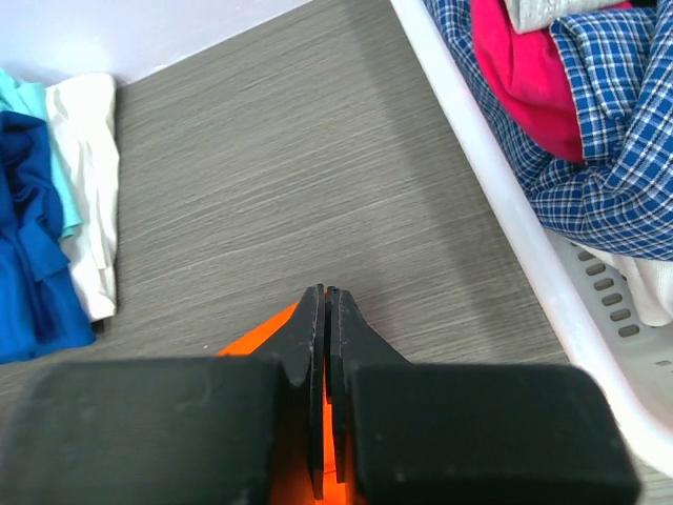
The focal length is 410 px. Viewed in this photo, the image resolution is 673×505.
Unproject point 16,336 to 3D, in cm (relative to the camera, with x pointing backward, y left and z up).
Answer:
(-28.7, 22.7, -5.9)

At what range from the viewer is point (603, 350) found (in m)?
0.146

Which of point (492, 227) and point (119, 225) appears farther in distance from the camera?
point (119, 225)

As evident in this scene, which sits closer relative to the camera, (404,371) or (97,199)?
(404,371)

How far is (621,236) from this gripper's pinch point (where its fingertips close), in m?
0.112

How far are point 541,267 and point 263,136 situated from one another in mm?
247

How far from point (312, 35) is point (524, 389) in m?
0.367

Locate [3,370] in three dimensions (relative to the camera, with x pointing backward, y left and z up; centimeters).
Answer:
(-34.0, 27.9, -9.9)

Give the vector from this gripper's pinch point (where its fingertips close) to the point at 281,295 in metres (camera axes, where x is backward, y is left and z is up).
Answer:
(-0.151, 0.039, -0.013)

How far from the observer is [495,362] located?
0.250 meters

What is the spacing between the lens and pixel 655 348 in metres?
0.219

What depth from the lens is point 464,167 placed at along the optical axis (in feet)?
0.925

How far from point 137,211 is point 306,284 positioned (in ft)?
0.568

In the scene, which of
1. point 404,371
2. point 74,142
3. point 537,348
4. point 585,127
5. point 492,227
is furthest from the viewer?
point 74,142

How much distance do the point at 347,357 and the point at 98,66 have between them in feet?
1.318

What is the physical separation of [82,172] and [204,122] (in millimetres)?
111

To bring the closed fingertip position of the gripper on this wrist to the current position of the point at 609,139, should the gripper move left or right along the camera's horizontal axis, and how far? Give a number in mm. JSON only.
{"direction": "right", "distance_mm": 100}

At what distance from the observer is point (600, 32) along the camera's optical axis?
0.149 m

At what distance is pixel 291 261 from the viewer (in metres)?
0.304

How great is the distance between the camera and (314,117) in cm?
32.5

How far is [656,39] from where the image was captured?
0.455ft

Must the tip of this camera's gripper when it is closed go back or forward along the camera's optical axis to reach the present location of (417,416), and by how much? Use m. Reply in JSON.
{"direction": "back", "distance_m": 0.113}

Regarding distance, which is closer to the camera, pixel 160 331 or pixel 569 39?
pixel 569 39

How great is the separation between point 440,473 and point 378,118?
0.303 meters

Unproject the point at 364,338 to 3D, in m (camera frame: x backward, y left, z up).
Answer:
(-0.098, -0.006, -0.021)

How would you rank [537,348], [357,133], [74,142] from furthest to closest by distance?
[74,142], [357,133], [537,348]

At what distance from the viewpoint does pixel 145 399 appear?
1.29 inches
